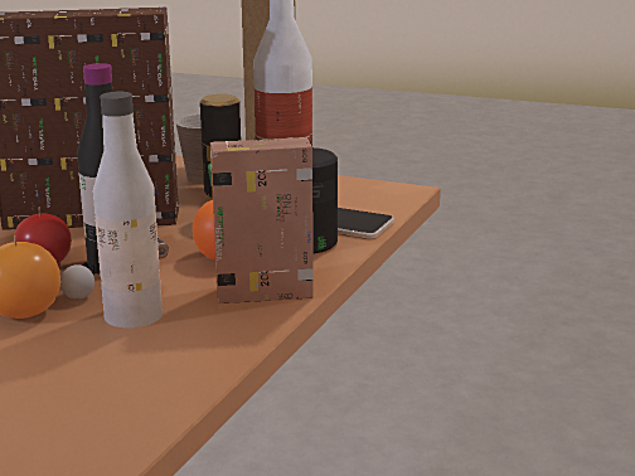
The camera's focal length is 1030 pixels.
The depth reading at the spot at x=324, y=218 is 3.9 feet.
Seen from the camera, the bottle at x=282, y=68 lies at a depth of 4.3 feet.
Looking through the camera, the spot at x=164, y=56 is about 4.0 feet away.
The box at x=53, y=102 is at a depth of 4.1 feet.
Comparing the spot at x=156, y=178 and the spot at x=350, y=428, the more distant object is the spot at x=350, y=428.
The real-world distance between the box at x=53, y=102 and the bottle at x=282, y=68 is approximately 0.9 feet.
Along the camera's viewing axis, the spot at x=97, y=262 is 3.8 feet out.
